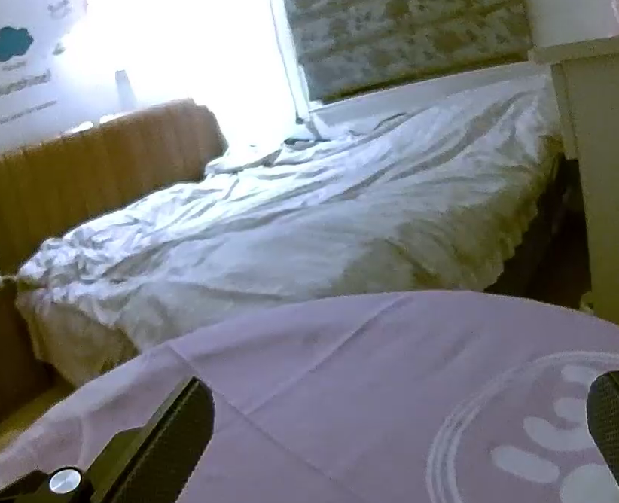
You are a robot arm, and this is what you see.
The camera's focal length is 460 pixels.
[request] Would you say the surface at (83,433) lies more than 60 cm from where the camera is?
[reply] No
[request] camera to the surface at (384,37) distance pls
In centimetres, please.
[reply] Around 201.0 cm
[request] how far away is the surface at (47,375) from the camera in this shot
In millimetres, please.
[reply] Around 1761 mm
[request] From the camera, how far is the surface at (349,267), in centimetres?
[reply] Around 70.2 cm
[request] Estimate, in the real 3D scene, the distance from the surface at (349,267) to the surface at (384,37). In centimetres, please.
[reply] Around 169.1 cm
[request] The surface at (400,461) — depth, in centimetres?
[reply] Around 23.3 cm
